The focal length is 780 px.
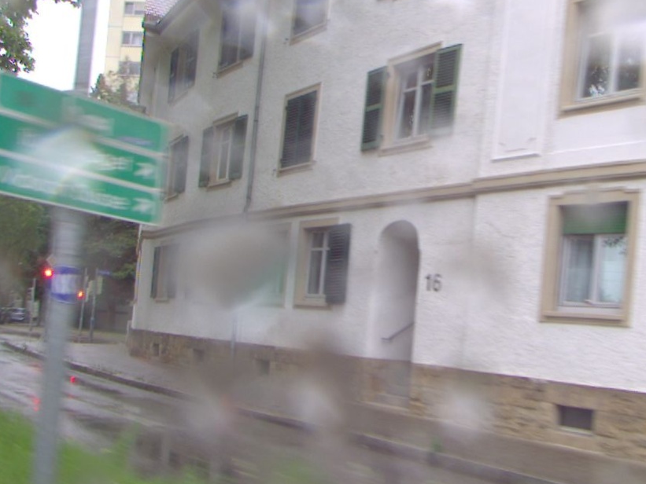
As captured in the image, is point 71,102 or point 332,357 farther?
point 332,357

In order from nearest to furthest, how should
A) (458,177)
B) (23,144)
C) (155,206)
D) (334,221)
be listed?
1. (23,144)
2. (155,206)
3. (458,177)
4. (334,221)

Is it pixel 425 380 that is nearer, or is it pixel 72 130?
pixel 72 130

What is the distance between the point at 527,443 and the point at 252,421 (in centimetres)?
406

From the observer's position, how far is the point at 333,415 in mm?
12180

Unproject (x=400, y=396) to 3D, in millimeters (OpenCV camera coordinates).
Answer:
(1421, 2743, 14089)

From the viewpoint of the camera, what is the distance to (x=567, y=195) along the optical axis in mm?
11198

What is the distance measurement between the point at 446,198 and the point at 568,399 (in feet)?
14.0

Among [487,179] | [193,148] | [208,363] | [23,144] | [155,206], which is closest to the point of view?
[23,144]

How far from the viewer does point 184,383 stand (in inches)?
646

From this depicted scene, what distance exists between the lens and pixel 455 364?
12.8 meters

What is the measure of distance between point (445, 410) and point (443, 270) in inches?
91.7

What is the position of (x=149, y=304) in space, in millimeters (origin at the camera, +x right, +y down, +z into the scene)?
(-5445, 1958, 25278)

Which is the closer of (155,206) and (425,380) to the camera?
(155,206)

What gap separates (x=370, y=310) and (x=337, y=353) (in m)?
1.23

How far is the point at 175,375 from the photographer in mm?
18117

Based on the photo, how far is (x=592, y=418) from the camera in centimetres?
1043

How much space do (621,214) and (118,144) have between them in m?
8.01

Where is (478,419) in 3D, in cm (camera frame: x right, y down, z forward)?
(245, 268, 1190)

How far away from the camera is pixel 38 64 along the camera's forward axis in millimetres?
4356

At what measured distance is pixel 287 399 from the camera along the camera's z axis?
46.3ft

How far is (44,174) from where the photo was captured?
14.3ft

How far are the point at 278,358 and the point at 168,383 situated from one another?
245 cm
